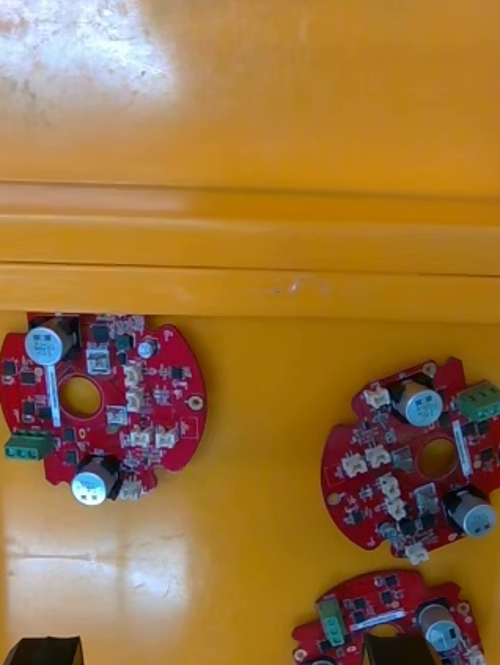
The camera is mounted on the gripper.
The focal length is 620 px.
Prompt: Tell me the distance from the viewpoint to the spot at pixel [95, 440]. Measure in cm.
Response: around 26.3 centimeters

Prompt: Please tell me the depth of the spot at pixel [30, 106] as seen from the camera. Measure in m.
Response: around 0.234 meters

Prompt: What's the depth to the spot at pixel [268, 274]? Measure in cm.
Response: around 19.1 centimeters

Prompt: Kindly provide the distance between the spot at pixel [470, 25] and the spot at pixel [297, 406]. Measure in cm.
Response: around 16.2 centimeters

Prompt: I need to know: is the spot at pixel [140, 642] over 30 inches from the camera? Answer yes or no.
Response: no

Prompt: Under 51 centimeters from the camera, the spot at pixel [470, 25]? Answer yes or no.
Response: yes

